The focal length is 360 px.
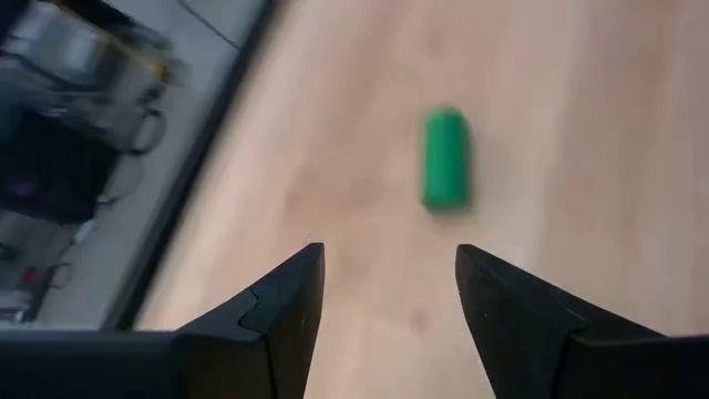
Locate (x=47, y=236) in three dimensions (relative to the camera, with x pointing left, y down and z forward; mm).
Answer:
(1948, 209, 2229)

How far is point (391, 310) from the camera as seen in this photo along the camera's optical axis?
22.7cm

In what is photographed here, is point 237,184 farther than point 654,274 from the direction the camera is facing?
Yes

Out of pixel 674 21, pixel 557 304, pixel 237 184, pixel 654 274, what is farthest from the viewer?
pixel 237 184

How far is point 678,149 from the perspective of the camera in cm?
19.0

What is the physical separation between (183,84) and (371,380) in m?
2.35

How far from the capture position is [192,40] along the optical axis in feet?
7.51

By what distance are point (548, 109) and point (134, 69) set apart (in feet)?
9.74

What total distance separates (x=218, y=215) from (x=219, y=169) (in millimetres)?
50

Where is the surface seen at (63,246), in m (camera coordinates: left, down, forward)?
(1.745, 0.257, 2.110)

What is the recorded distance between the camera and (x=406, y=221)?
9.63 inches

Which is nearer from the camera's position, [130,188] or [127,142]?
[130,188]

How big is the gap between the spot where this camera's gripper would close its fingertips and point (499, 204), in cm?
13.7

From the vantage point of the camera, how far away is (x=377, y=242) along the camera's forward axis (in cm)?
24.8

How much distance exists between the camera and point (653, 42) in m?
0.21

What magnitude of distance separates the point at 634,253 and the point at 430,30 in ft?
0.71

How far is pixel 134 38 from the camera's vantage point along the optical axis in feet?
8.78

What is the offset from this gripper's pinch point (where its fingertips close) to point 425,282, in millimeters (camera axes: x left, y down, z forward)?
(-33, 30, 114)

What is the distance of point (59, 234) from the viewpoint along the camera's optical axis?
2179 millimetres

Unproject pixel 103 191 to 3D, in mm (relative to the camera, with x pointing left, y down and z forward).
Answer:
(1503, -72, 2106)

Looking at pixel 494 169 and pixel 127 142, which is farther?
pixel 127 142

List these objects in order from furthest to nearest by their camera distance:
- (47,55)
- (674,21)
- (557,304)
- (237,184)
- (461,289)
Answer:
(47,55) → (237,184) → (674,21) → (461,289) → (557,304)

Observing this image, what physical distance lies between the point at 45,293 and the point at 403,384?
258.5cm

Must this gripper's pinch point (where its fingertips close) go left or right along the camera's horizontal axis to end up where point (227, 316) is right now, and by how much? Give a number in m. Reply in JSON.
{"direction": "left", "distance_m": 0.033}

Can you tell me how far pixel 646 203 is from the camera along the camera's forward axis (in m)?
0.19

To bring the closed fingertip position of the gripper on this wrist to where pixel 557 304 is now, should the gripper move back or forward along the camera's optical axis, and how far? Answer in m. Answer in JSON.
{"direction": "back", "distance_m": 0.042}
